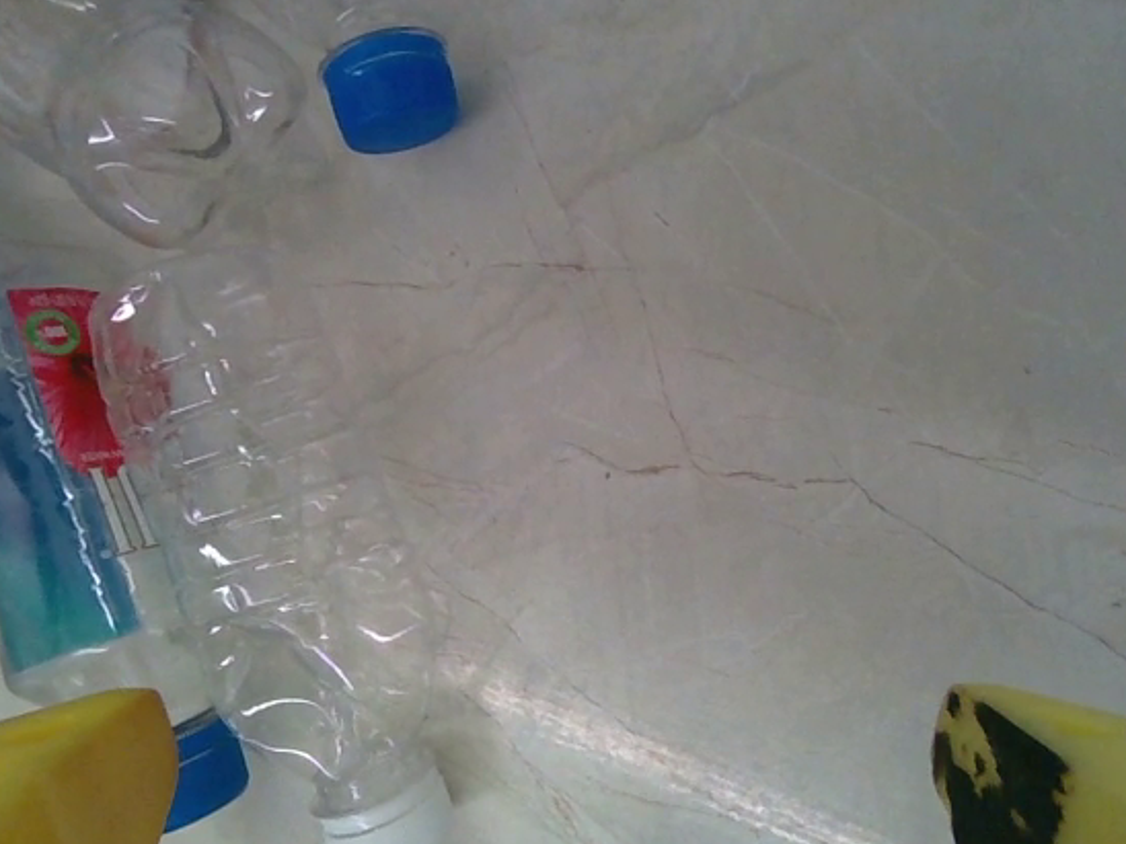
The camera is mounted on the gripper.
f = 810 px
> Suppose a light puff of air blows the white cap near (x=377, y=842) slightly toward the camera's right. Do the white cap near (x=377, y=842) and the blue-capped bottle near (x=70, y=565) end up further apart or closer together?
further apart
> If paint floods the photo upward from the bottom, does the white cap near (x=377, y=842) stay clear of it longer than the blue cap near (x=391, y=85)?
no
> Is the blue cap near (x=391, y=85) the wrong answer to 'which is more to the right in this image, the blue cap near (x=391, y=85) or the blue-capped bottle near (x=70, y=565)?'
no
